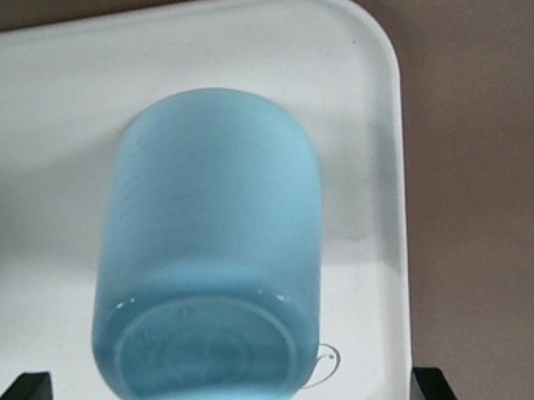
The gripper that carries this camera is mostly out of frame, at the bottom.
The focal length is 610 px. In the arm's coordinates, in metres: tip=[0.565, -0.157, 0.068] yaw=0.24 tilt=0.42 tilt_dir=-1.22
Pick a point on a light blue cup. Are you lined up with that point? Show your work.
Light blue cup: pixel (207, 302)
Spot straight below the gripper: (234, 381)
Error right in the picture ≈ -0.005 m
Error up in the picture ≈ 0.039 m
Picture right, in the arm's axes = (cos(yaw), sin(yaw)) = (cos(0.24), sin(0.24)) = (0.971, 0.238)
Picture up, in the arm's axes = (-sin(yaw), cos(yaw)) = (-0.238, 0.971)
Move = error right · picture right + error up · picture up = -0.005 · (0.971, 0.238) + 0.039 · (-0.238, 0.971) = (-0.014, 0.037) m
New position = tip + move = (0.565, -0.157) + (-0.014, 0.037) = (0.551, -0.120) m
Distance to move = √((-0.014)² + 0.037²) = 0.040 m
Lined up (within 0.02 m)? 0.040 ≥ 0.02, so no
